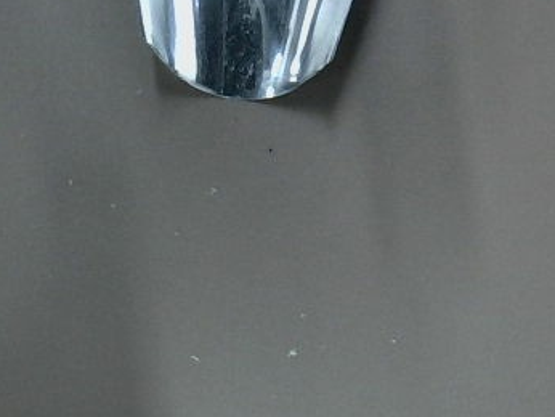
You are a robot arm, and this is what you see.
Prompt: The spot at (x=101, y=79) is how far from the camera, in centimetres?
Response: 28.8 cm

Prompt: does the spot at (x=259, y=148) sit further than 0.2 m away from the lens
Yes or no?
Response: yes

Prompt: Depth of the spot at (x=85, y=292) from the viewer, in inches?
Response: 11.2 in

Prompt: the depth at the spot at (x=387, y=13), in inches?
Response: 11.5 in

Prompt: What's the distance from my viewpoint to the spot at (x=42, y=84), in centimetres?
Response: 28.7 cm

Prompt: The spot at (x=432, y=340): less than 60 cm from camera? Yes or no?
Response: yes

